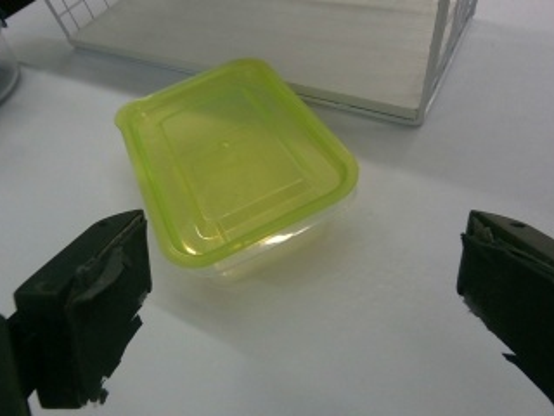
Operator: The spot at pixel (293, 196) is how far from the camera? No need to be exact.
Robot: The camera is separated from the spot at pixel (293, 196) by 20 centimeters.
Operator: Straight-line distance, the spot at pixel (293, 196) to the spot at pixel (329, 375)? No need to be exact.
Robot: The vector from the spot at pixel (293, 196) to the spot at pixel (329, 375) has a length of 9 centimeters.
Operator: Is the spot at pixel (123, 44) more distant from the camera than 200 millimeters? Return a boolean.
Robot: True
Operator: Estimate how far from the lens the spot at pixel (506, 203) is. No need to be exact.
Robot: The spot at pixel (506, 203) appears at a camera distance of 23 centimeters.
